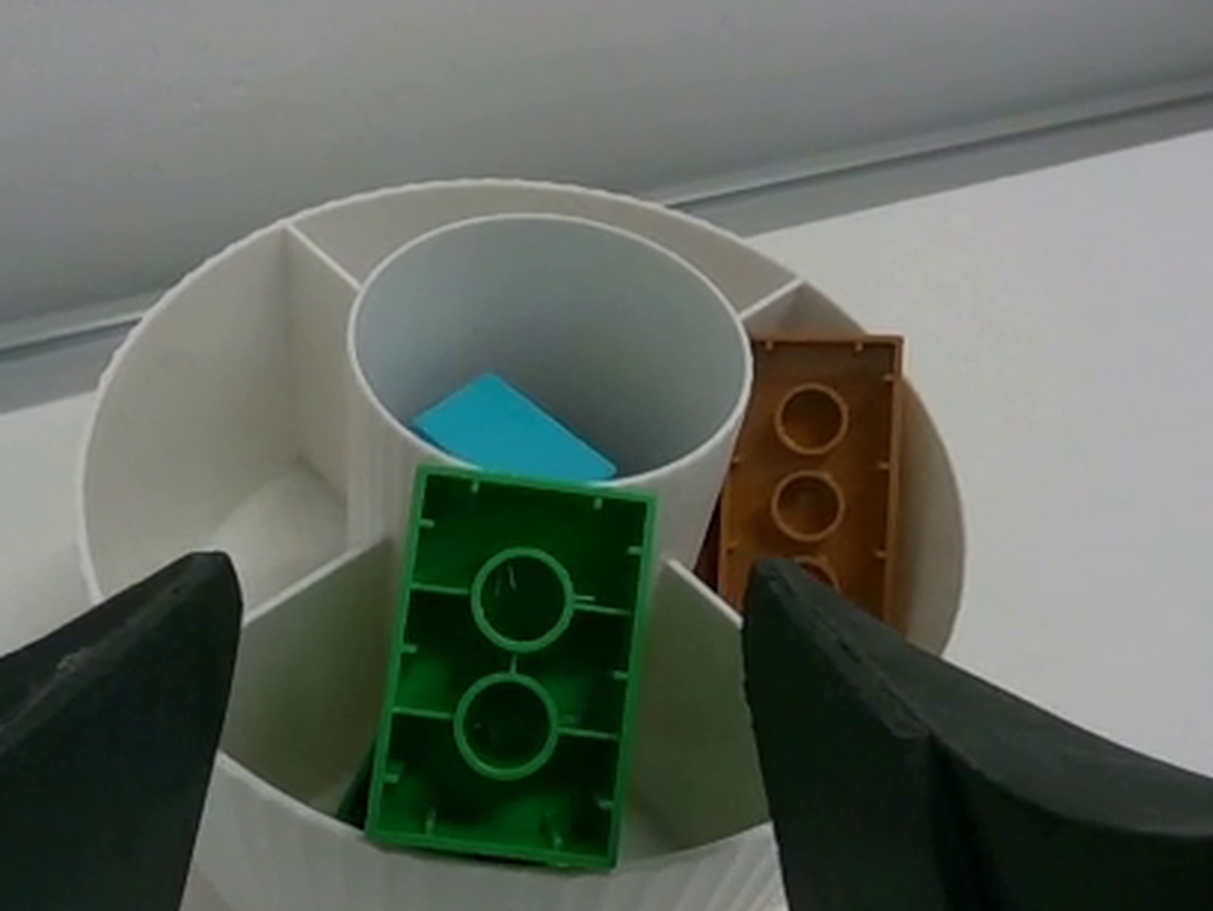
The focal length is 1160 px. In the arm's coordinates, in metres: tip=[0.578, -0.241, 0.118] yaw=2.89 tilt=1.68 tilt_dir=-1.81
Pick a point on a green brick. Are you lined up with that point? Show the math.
Green brick: pixel (505, 734)
Where the gripper would land if lowered straight down: (484, 582)
Offset right in the picture ≈ 0.003 m
Offset up in the picture ≈ -0.014 m
Picture right, in the arm's axes = (cos(yaw), sin(yaw)) = (cos(2.89), sin(2.89)) = (-0.969, 0.249)
Picture up, in the arm's axes = (-sin(yaw), cos(yaw)) = (-0.249, -0.969)
Move = offset right × picture right + offset up × picture up = 0.003 × (-0.969, 0.249) + (-0.014) × (-0.249, -0.969) = (0.001, 0.014) m
Goal = tip + move = (0.578, -0.241) + (0.001, 0.014) = (0.579, -0.227) m
Length of the move = √(0.001² + 0.014²) = 0.014 m
Lined up (within 0.02 m)? 0.014 < 0.02, so yes
